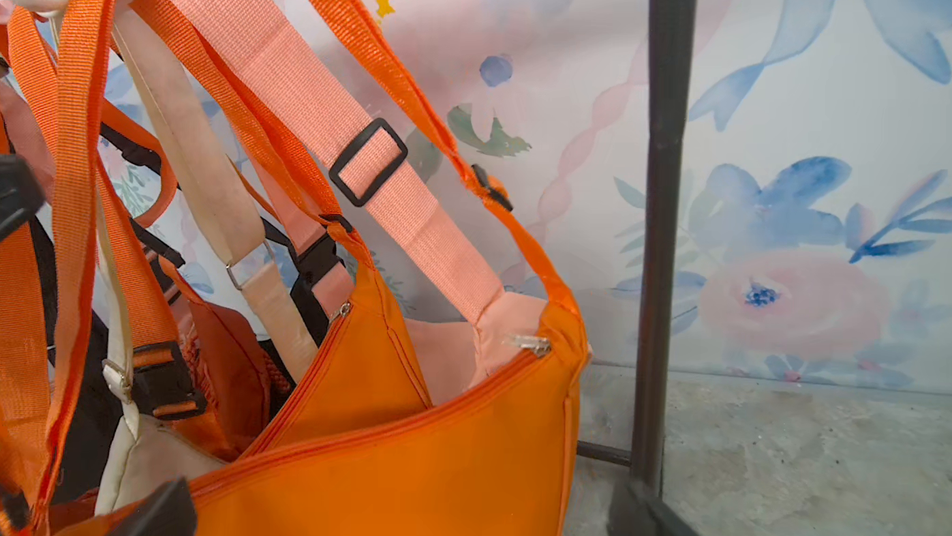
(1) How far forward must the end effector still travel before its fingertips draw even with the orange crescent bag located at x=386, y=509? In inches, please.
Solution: 5.0 in
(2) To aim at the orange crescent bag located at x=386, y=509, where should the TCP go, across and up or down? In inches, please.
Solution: 0.6 in to the left, 7.0 in down
